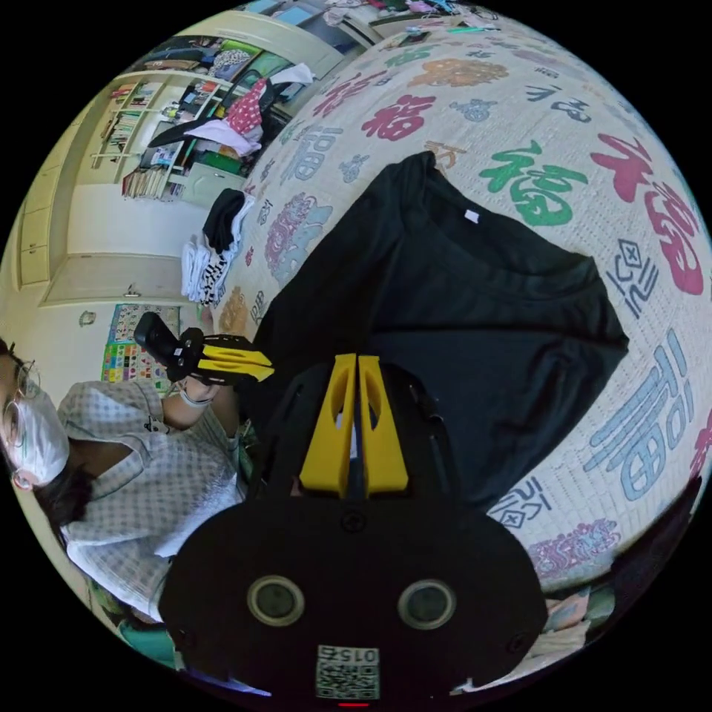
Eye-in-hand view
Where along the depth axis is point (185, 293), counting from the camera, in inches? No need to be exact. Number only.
21
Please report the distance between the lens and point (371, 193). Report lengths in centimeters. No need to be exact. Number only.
21
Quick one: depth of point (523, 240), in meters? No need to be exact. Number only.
0.13
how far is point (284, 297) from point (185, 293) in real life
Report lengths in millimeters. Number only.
512
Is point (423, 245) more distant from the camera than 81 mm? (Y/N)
Y.
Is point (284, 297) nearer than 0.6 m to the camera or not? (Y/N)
Y.
